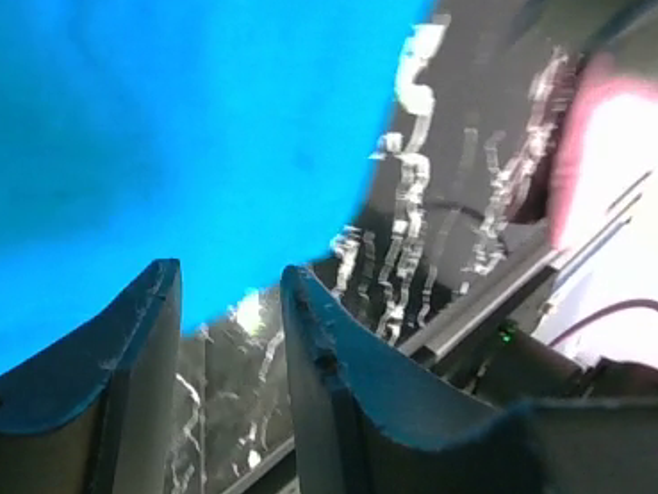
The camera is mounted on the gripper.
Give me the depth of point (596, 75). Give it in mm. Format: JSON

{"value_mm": 439}

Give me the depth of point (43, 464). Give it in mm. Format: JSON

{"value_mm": 54}

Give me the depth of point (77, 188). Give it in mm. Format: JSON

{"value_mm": 172}

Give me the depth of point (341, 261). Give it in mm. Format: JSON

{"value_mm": 321}

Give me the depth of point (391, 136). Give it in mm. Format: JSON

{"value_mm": 301}

